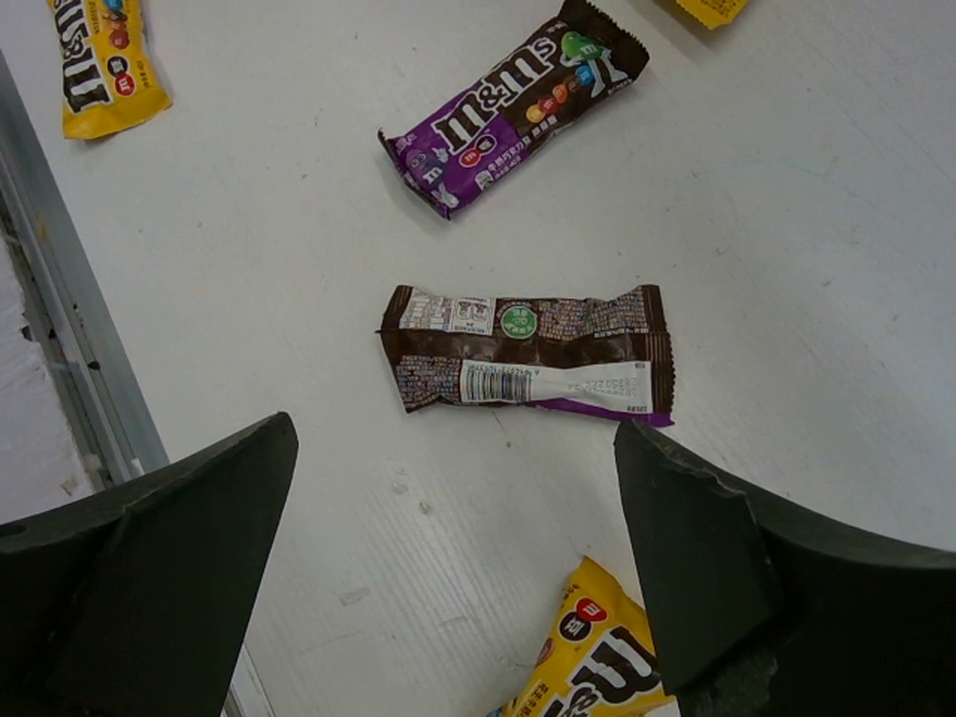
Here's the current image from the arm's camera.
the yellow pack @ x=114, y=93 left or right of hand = left
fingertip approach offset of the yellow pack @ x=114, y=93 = 25.5 centimetres
